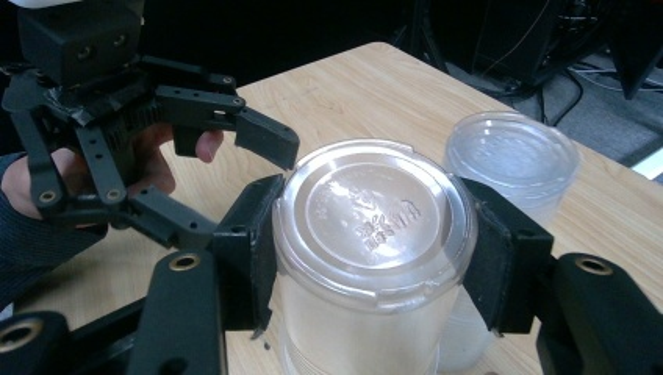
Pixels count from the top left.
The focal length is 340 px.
Tell me how far it is between the single cup located at x=374, y=227 and the spot at pixel x=372, y=219. Measure in centimeters. Digits only. -> 0.2
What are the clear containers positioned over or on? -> They are on or just above a light wooden table.
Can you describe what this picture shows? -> A black gripper holds a clear plastic container with a lid over a light wooden table, with another clear container beside it and a second black gripper held by a person on the left.
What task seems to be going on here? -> Gripping or handling a lidded plastic container
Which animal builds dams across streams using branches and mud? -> A beaver
How far does the camera sit from the single cup located at x=374, y=227? Measure in centimeters. Digits only. -> 7.7
